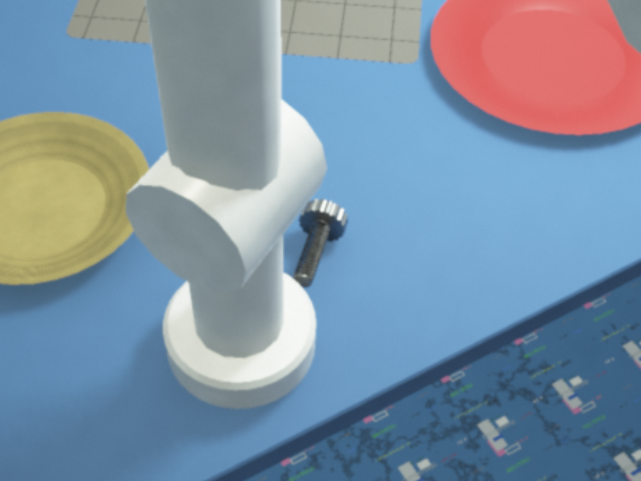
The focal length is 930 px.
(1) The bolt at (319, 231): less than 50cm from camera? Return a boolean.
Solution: false
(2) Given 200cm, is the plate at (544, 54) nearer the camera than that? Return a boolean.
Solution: true
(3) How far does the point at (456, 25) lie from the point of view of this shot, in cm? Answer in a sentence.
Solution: The point at (456, 25) appears at a camera distance of 91.7cm.
